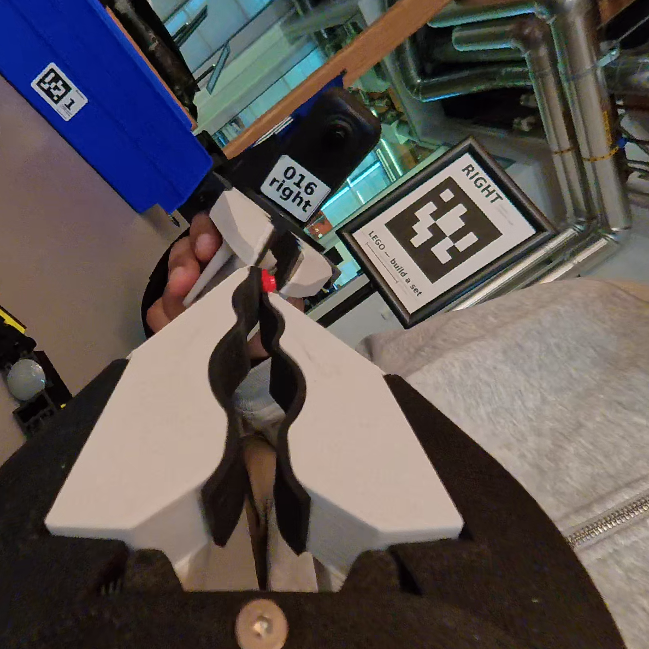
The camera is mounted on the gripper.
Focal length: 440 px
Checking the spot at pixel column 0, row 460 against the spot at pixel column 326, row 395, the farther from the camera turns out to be the spot at pixel column 0, row 460.
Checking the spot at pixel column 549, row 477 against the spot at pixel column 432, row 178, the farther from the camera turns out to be the spot at pixel column 432, row 178.
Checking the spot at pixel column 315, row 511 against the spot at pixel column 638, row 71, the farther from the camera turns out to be the spot at pixel column 638, row 71.
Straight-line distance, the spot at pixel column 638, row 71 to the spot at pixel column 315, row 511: 3066 mm.
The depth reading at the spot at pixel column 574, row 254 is 3085 mm.
